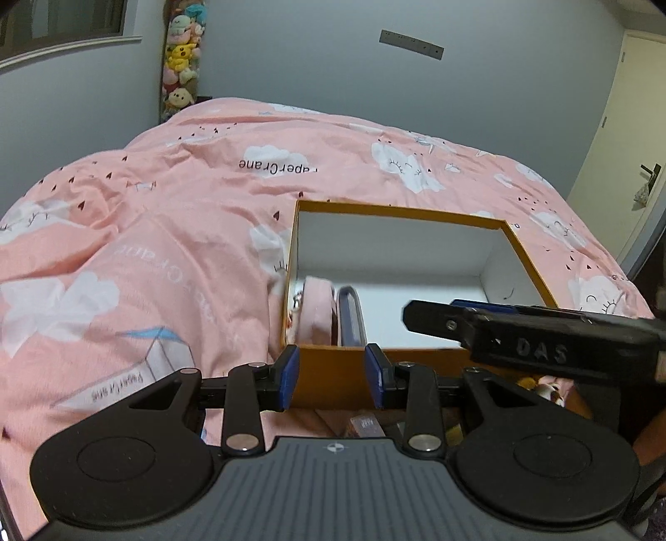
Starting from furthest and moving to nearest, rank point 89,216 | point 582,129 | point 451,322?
point 582,129 > point 89,216 > point 451,322

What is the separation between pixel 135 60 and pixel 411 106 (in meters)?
1.805

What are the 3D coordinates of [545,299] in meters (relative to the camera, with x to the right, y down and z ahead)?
(0.248, 0.024, 0.306)

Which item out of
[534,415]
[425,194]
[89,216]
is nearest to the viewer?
[534,415]

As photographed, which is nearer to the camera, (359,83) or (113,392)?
(113,392)

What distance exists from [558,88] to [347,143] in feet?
7.002

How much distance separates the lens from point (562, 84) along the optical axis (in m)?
1.517

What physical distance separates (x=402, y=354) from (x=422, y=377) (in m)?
0.143

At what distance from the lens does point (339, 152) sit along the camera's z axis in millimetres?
723

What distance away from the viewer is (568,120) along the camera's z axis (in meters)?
1.695

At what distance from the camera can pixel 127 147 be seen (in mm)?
702

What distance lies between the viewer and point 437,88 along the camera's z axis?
172.2 centimetres

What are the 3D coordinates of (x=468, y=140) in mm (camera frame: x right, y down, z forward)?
(963, -989, 1931)

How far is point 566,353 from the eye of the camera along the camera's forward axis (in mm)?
87

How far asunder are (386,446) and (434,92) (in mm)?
2213

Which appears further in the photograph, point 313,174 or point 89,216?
point 313,174

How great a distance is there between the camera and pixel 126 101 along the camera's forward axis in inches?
51.16

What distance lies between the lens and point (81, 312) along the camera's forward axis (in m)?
0.183

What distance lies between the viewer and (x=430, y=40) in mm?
1516

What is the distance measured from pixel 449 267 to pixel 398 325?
0.137 metres

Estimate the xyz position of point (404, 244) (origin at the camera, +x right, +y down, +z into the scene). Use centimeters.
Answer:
(9.7, -4.7, 42.3)

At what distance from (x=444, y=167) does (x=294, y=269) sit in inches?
32.33

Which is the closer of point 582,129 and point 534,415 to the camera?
point 534,415
